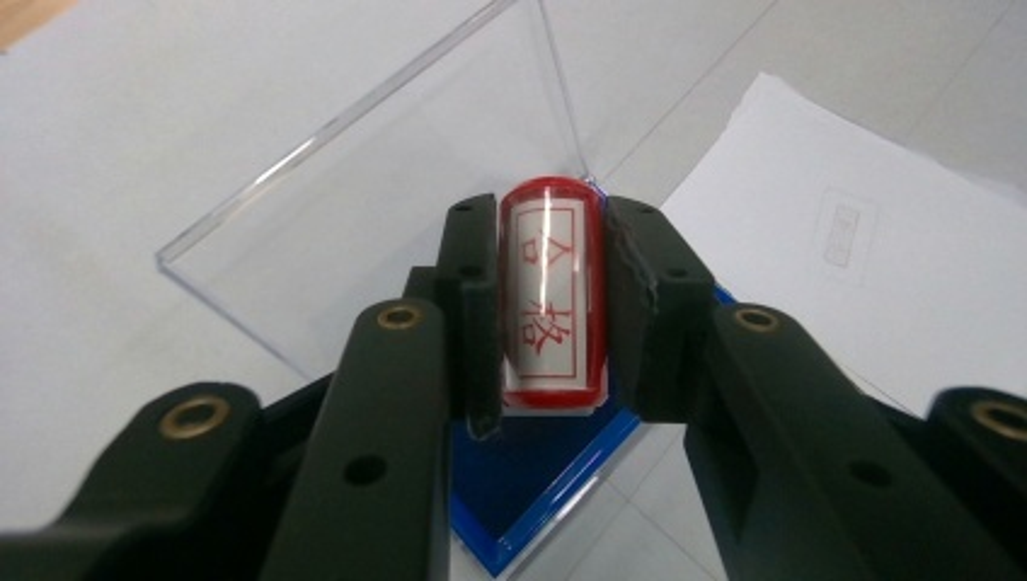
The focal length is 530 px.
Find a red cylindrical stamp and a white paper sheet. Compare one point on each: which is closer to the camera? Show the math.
Red cylindrical stamp: pixel (551, 211), depth ≈ 10.7 cm
White paper sheet: pixel (839, 231), depth ≈ 22.6 cm
Compare the depths: 10.7 < 22.6
Closer: red cylindrical stamp
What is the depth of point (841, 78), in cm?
25.5
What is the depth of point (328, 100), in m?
0.264
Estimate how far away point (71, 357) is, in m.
0.221
